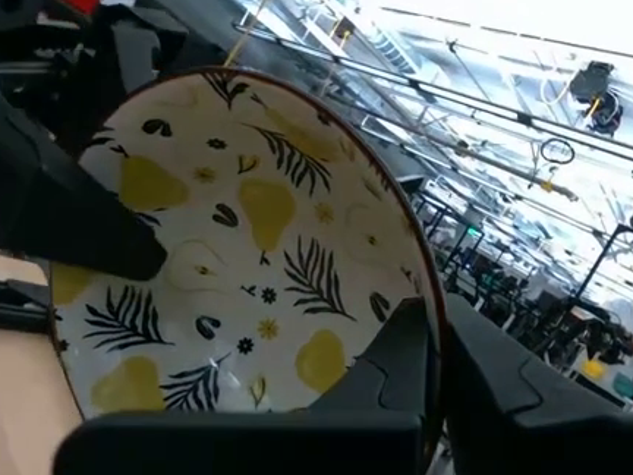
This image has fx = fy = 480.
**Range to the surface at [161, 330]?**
It's about 169 millimeters away.

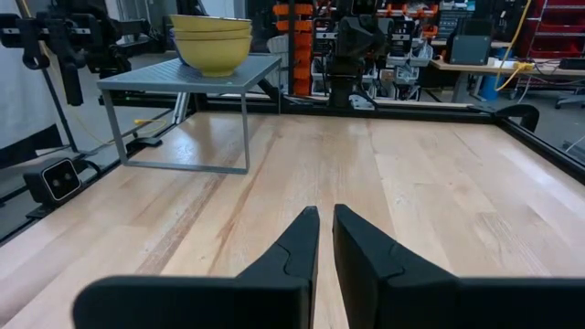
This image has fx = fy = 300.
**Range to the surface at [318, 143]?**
It's about 579 millimeters away.

